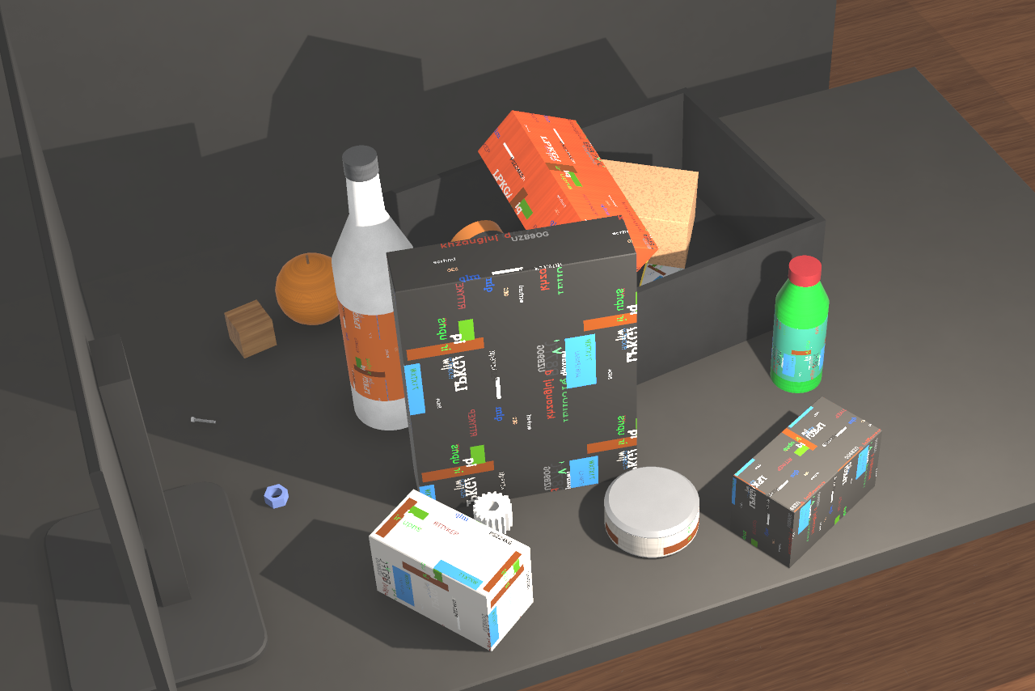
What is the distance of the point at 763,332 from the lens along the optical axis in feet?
5.794

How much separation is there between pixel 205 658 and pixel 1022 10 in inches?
90.65

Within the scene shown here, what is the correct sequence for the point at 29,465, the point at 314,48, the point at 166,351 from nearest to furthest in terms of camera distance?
the point at 29,465 < the point at 166,351 < the point at 314,48

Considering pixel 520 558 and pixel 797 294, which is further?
pixel 797 294

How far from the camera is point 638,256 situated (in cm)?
167.4

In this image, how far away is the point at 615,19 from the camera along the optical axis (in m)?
2.165

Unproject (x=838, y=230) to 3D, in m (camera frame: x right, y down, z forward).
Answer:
(0.344, -0.123, 1.878)

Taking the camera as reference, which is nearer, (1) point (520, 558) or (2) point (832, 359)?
(1) point (520, 558)

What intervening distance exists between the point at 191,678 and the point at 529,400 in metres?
0.372

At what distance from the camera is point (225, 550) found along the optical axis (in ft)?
5.178

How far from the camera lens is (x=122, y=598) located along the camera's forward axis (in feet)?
5.065

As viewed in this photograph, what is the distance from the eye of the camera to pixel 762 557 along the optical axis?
1556mm

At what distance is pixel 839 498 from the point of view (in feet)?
5.114

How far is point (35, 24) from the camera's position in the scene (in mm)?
1899

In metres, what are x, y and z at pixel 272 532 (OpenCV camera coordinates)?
(-0.223, 0.171, 1.604)

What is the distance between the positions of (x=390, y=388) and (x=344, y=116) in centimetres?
56.8

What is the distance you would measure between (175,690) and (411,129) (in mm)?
1003
